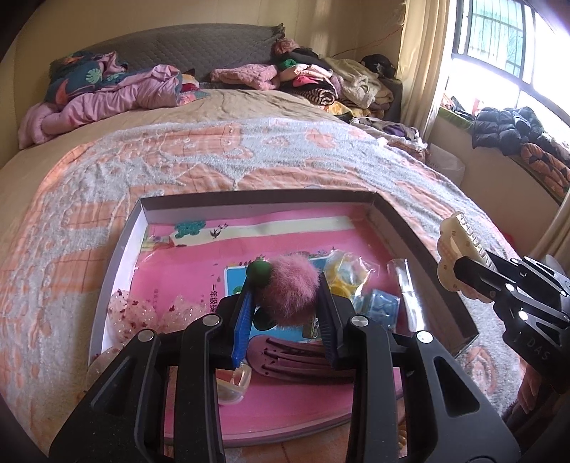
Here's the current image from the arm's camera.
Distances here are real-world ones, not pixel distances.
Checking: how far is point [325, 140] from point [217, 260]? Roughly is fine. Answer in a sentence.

My estimate is 0.46 m.

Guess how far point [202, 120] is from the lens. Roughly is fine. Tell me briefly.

0.61 m from the camera.

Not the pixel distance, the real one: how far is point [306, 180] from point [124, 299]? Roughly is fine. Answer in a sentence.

It comes to 0.30 m.

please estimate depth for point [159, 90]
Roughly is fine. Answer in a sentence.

It's roughly 0.74 m from the lens.

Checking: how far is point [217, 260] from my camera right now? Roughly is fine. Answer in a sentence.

The camera is 0.20 m from point [217, 260].

